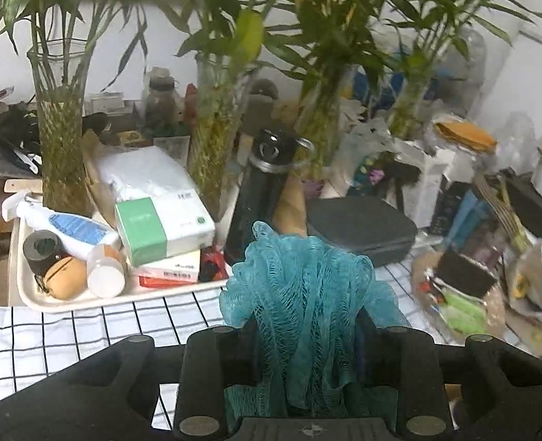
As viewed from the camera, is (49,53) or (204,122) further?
(204,122)

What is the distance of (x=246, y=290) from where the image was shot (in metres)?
0.147

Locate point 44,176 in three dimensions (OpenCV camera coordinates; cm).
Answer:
(-37.7, -7.2, 54.8)

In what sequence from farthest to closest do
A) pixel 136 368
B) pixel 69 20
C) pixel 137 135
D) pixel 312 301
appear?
pixel 137 135
pixel 69 20
pixel 312 301
pixel 136 368

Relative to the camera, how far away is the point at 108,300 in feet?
1.631

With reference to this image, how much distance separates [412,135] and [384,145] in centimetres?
12.1

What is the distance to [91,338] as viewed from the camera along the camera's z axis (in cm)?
45.6

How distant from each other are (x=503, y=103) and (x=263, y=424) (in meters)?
1.511

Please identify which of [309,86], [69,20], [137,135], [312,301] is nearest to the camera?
[312,301]

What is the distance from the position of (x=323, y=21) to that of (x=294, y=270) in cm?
58.2

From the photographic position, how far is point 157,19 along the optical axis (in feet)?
3.098

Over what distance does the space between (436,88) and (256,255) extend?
4.523 feet

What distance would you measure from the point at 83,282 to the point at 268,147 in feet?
1.048

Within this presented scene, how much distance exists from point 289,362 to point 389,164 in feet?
2.363

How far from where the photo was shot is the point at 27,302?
447mm

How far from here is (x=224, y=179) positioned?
26.67 inches

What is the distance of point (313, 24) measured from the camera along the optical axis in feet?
1.963

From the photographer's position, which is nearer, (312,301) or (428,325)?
(312,301)

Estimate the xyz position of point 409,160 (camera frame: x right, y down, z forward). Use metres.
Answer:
(0.302, -0.133, 0.797)

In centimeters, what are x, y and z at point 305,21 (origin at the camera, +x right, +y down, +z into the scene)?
(5.4, -34.7, 60.1)

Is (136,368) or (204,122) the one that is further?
(204,122)

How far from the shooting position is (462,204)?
77.9 cm

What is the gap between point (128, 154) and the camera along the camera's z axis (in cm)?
65.8
